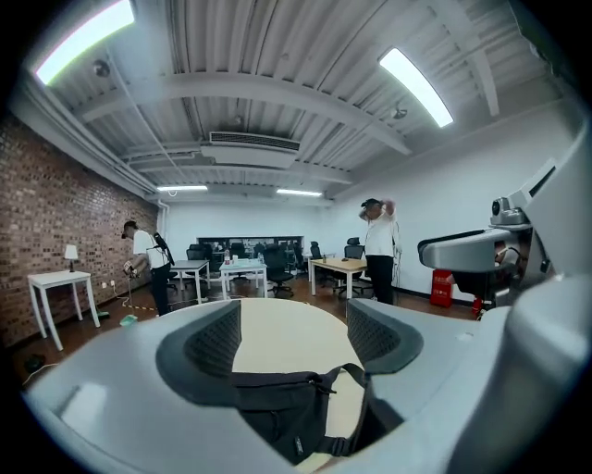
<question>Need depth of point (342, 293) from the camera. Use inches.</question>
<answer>Roughly 111.3 in.</answer>
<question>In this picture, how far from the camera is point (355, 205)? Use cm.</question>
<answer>I'd estimate 359.6 cm.</answer>
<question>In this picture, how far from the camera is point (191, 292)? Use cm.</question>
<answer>264.5 cm, roughly.</answer>
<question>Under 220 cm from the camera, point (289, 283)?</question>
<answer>No.</answer>
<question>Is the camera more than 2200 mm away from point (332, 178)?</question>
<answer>Yes.</answer>
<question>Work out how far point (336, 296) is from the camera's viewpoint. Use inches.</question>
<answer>That's 104.5 in.</answer>
